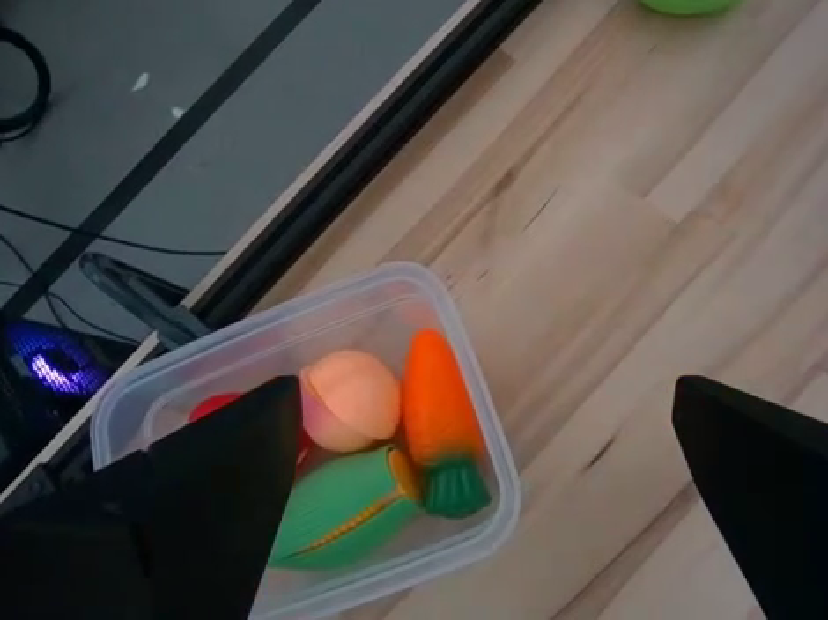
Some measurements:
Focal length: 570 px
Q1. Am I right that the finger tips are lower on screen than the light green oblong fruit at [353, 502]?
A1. no

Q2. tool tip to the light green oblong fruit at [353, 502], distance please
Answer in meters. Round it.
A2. 0.17

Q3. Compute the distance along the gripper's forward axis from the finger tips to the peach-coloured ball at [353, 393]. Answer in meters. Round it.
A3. 0.15

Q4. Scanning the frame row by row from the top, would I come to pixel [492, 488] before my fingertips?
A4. no

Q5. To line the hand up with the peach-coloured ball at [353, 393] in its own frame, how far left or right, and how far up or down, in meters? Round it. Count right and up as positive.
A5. (-0.05, -0.08)

